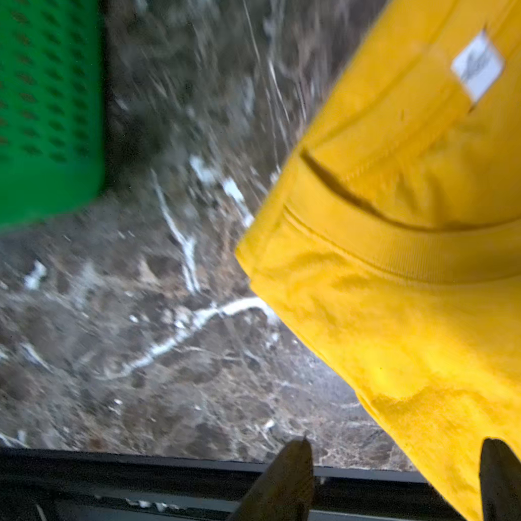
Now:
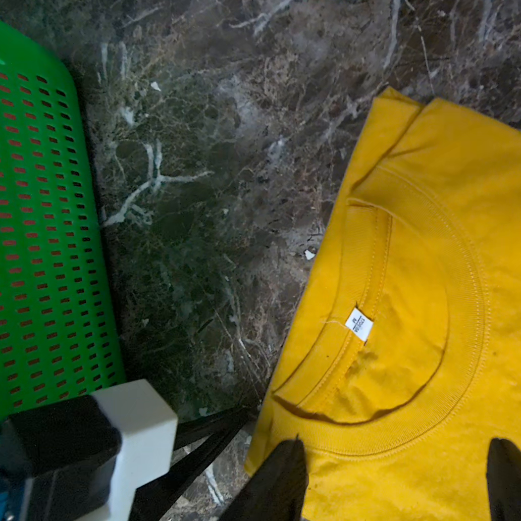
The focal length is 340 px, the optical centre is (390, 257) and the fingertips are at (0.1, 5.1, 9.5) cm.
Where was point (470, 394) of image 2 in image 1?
out of view
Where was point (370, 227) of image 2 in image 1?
out of view
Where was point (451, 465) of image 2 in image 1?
out of view
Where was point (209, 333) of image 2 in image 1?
[229, 44]
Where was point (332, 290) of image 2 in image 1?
out of view
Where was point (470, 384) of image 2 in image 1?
out of view
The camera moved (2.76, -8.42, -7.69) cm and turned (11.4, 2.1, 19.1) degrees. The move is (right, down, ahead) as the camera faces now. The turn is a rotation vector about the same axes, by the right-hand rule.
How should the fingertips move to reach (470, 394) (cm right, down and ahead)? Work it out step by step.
Same point in image 1: out of view, so can't triangulate
Estimated depth ≈ 20.1 cm
Right of the camera ≈ 4.7 cm
Down from the camera ≈ 7.6 cm
Offset = (right, down, depth) - fingertips = (4.7, 7.6, 20.1) - (0.1, 5.1, 9.5) = (4.6, 2.5, 10.6) cm
Would closing now pinch that exact spot? no
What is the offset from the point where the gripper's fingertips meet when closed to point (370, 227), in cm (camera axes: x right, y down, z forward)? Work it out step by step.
Same point in image 1: out of view, so can't triangulate
Estimated depth ≈ 20.1 cm
Right of the camera ≈ -1.2 cm
Down from the camera ≈ -1.6 cm
Offset = (right, down, depth) - fingertips = (-1.2, -1.6, 20.1) - (0.1, 5.1, 9.5) = (-1.3, -6.7, 10.6) cm
Would closing now pinch that exact spot? no
